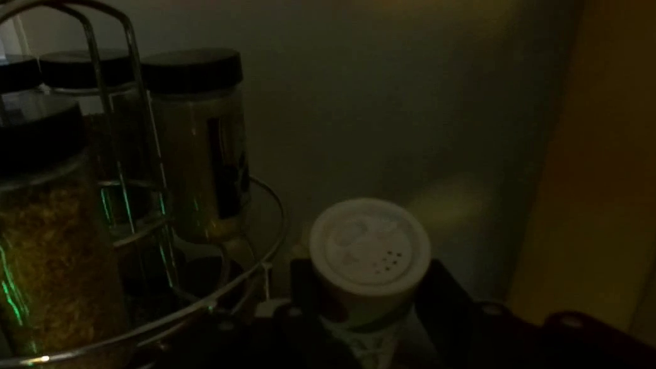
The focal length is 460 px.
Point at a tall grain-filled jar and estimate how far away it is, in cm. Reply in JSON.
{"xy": [2, 171], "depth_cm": 11.8}
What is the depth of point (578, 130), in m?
0.164
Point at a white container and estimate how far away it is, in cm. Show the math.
Location: (369, 241)
Opposite edges: (313, 265), (412, 303)
Size in the image = √((412 - 313)² + (303 - 265)²) = 106 px
Physical size ≈ 3.6 cm
Distance = focal length · physical size / size in the image = 460 · 3.6 / 106 = 15.6 cm
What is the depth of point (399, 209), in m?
0.167
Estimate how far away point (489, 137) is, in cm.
27.9
